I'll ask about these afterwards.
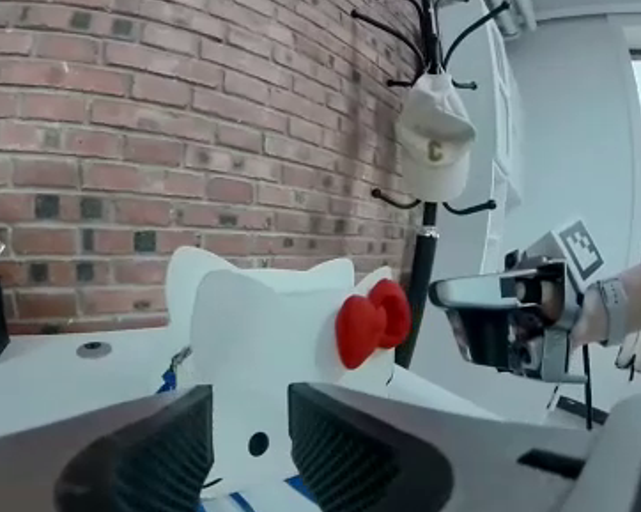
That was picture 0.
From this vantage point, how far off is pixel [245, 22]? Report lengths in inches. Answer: 19.2
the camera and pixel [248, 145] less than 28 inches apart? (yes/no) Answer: yes
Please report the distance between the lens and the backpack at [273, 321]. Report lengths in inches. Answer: 6.7
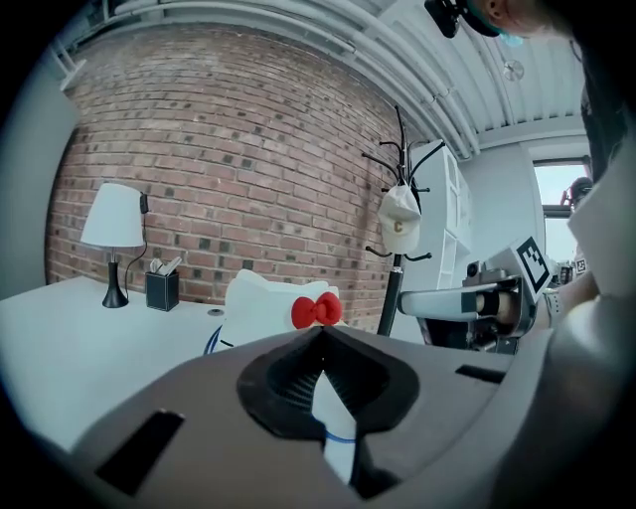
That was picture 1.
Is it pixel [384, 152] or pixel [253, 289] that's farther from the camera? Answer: pixel [384, 152]
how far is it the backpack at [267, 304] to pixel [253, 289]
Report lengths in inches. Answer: 1.3
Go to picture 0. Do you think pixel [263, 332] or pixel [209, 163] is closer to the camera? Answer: pixel [263, 332]
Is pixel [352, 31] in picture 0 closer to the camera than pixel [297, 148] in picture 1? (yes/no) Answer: no
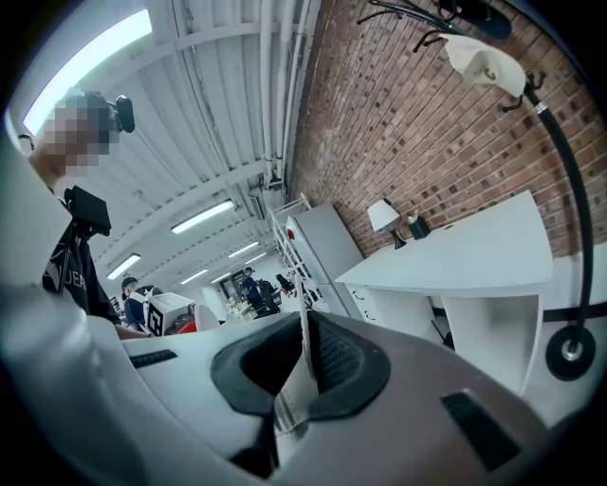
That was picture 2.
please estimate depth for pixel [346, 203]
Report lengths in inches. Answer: 61.6
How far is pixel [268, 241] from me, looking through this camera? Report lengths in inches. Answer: 196.9
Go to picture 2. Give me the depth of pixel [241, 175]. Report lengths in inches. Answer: 89.3
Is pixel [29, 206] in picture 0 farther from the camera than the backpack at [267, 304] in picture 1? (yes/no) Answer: yes
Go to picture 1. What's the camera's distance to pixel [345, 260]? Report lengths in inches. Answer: 31.4
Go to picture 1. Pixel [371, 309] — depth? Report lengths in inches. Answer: 36.5
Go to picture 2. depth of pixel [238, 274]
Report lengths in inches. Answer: 190.2
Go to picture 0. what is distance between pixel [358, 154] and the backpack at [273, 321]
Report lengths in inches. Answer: 30.0
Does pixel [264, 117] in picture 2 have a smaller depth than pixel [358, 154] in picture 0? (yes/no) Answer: no
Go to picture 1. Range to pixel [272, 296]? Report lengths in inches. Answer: 9.2
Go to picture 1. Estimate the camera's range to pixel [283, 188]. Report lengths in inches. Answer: 24.4
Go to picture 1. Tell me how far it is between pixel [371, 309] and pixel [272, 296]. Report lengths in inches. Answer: 33.9
